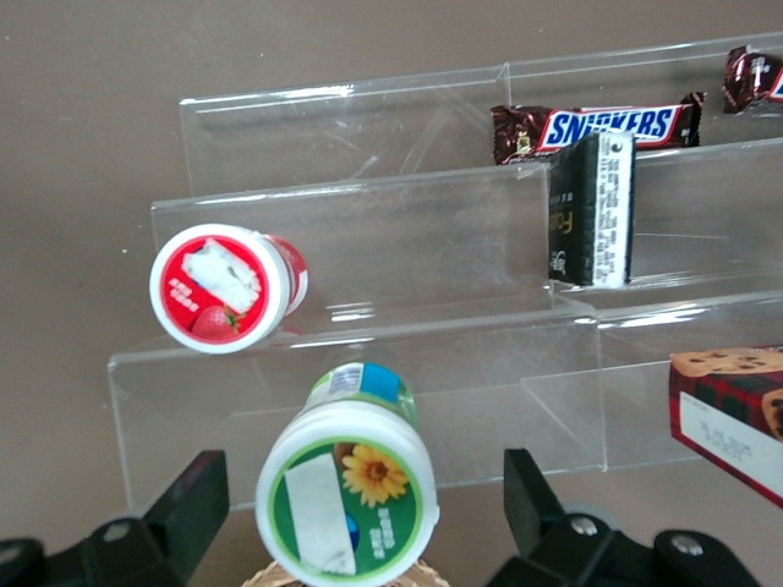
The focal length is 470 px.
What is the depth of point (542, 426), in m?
0.23
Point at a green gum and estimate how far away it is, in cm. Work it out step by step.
Position in the image: (349, 506)
Edges: (259, 475), (433, 475)
Size in the image = 433 - 259 = 174 px
Actual size ~ 5.1 cm
Distance from the camera = focal length * actual size / size in the image = 470 * 5.1 / 174 = 13.8 cm
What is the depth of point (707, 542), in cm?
8.9
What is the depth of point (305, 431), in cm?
13.8
